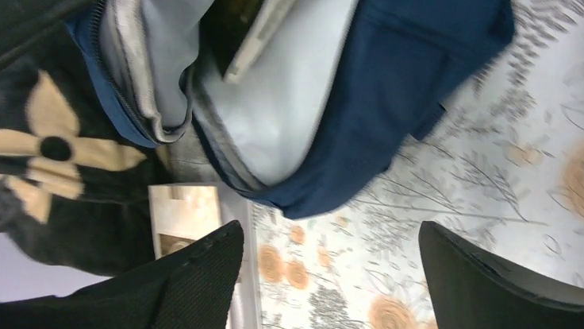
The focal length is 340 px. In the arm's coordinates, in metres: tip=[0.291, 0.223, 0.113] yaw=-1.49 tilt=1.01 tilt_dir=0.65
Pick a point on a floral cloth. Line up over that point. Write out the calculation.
Floral cloth: pixel (470, 191)
Going straight down, the gripper lands at: (439, 204)
Error right in the picture: about 0.021 m
Error up in the picture: about 0.009 m
Picture right, in the arm's axes = (cos(yaw), sin(yaw)) = (cos(-1.49), sin(-1.49)) = (0.081, -0.997)
Picture up, in the arm's axes = (-sin(yaw), cos(yaw)) = (0.997, 0.081)
Move = error right * picture right + error up * picture up = 0.021 * (0.081, -0.997) + 0.009 * (0.997, 0.081) = (0.011, -0.020) m
New position = tip + move = (0.291, 0.223) + (0.011, -0.020) = (0.302, 0.203) m
Length of the move = sqrt(0.011^2 + (-0.020)^2) = 0.023 m
Already lined up (within 0.02 m)? 0.023 >= 0.02, so no
